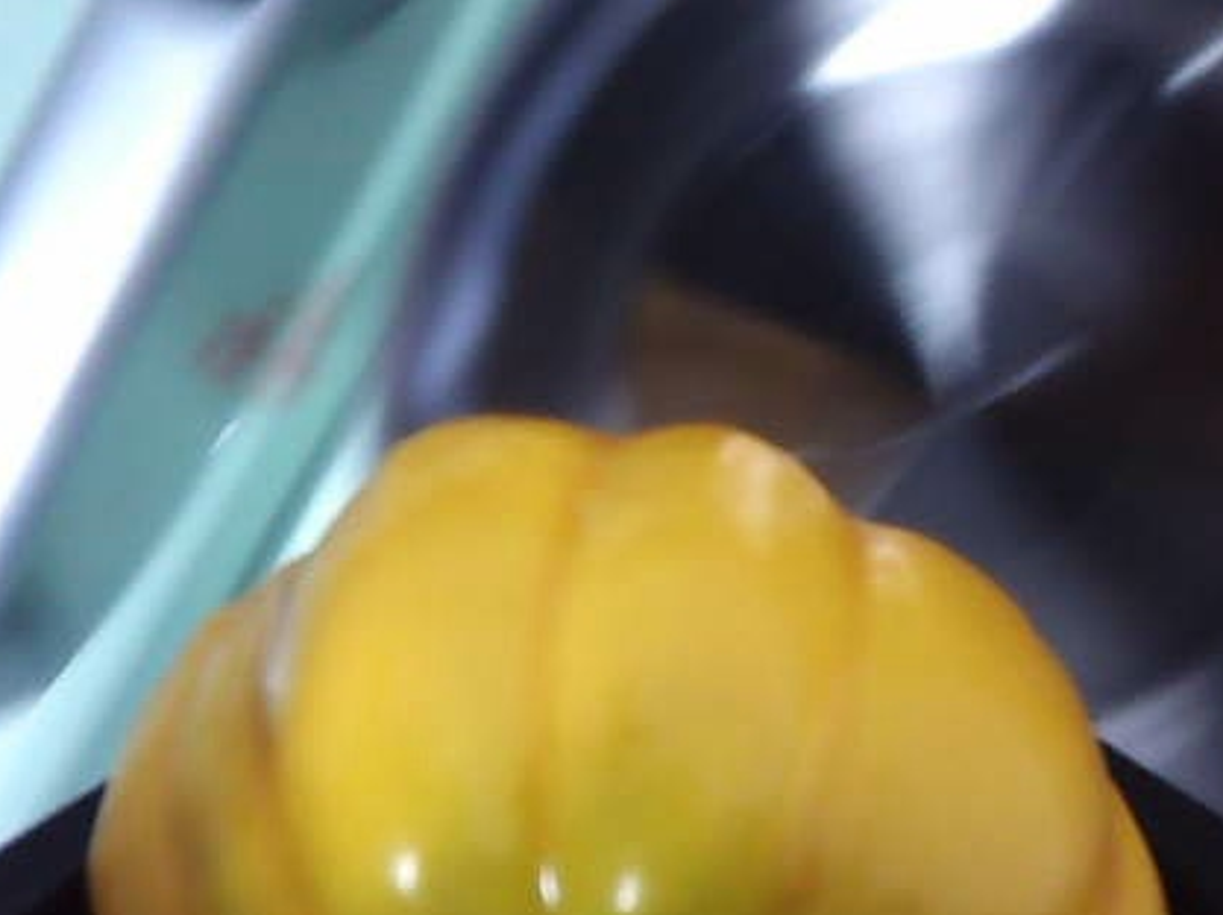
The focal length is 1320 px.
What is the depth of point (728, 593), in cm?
8.1
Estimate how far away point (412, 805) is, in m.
0.08
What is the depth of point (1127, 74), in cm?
17.7
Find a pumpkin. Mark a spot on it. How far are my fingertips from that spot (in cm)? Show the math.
Where the fingertips would meet: pixel (629, 779), depth ≈ 12.3 cm
Pumpkin: pixel (626, 816), depth ≈ 7.4 cm
Ahead = object depth - fingertip depth = 7.4 - 12.3 = -4.9 cm
Right of the fingertips ≈ -0.1 cm
Down from the fingertips ≈ -1.0 cm
Straight-line distance = √(ahead² + right² + down²) = √((-4.9)² + (-0.1)² + (-1.0)²) = 5.0 cm
